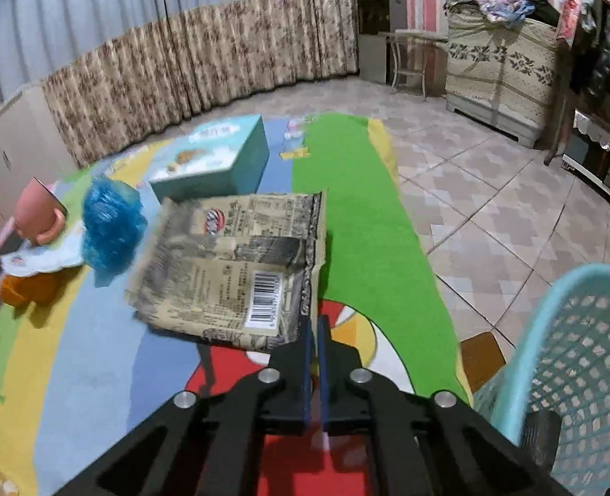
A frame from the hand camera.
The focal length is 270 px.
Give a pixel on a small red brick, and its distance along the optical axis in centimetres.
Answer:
I don't see a small red brick.
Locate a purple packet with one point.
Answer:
I'd need a view that shows the purple packet, and this one doesn't.
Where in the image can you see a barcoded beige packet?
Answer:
(232,262)
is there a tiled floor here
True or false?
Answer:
true
